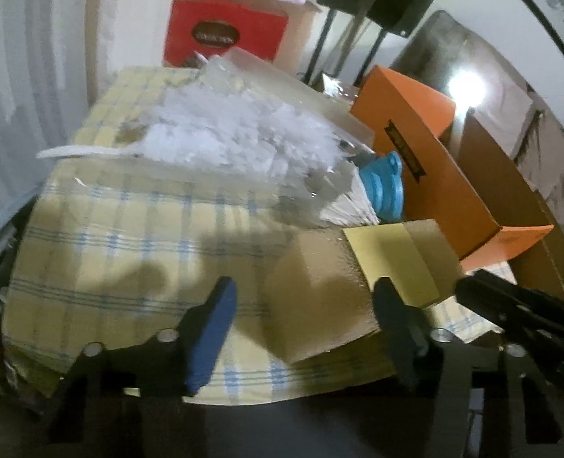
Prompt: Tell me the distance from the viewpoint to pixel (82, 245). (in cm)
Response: about 16.5 cm

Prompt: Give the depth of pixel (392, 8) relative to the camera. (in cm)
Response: about 63.4 cm

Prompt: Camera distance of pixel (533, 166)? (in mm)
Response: about 941 mm

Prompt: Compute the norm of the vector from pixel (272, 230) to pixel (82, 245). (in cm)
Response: about 15.5 cm

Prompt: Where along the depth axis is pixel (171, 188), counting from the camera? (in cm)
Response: about 21.6 cm

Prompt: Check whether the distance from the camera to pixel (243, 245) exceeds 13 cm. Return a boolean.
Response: true

